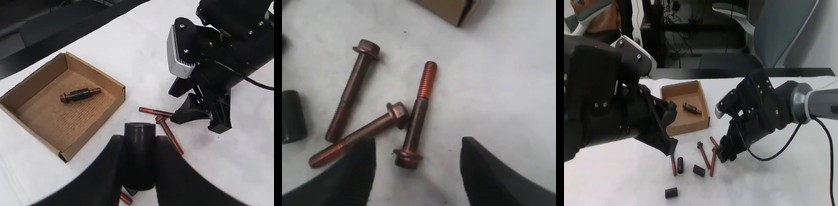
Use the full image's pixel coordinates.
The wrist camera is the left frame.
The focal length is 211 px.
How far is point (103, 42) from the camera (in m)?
0.496
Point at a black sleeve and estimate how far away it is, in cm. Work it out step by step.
Position in the image: (138, 162)
Opposite edges: (138, 190), (141, 122)
Span in the image = √((141 - 138)² + (190 - 122)²) = 68 px
True span ≈ 3.2 cm
Distance = focal length · true span / span in the image = 211 · 3.2 / 68 = 9.9 cm
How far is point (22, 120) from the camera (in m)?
0.371
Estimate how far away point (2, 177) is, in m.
0.317
